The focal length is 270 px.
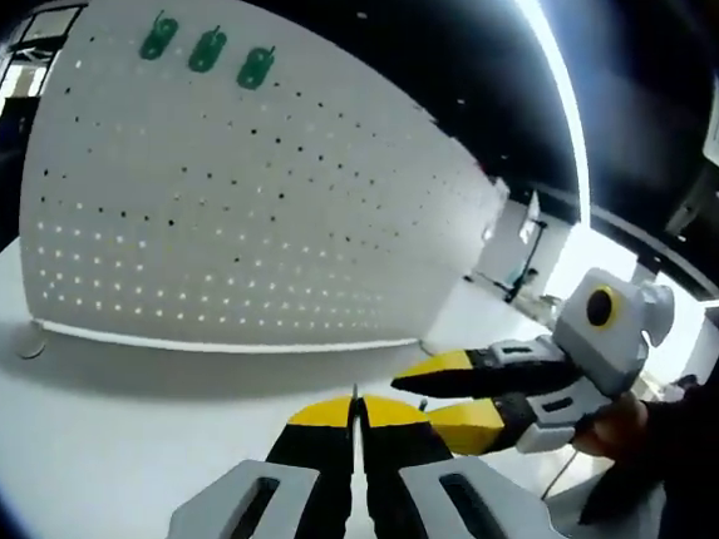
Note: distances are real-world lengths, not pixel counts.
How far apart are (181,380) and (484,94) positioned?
3.290m

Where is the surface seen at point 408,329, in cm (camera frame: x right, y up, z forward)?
(9.8, -11.8, 51.7)

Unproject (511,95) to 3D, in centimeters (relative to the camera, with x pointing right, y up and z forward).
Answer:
(163.8, 185.9, 206.2)

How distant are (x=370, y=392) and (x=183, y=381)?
0.244 m

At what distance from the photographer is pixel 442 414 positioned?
0.356ft

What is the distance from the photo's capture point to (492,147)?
10.949 feet

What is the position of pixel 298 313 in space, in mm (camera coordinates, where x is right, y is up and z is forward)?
(-80, -58, 340)

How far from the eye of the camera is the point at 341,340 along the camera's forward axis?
41.5cm

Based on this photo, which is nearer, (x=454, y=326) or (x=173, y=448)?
(x=173, y=448)

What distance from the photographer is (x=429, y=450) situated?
0.061 m

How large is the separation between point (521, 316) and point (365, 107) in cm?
168.7

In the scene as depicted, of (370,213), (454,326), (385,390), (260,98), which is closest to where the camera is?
(260,98)

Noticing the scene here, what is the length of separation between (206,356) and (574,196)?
17.083ft

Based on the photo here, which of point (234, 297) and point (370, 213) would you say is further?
point (370, 213)

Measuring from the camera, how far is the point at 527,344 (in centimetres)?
15.7

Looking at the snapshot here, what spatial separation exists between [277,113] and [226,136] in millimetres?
53

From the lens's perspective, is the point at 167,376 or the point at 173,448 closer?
the point at 173,448

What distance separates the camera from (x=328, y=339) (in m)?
0.396

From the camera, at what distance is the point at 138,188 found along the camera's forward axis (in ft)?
0.550

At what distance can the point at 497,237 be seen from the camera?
4778 mm

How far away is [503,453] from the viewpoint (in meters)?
0.289

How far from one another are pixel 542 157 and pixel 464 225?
12.398ft

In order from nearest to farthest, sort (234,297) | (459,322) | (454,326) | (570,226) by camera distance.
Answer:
(234,297), (454,326), (459,322), (570,226)
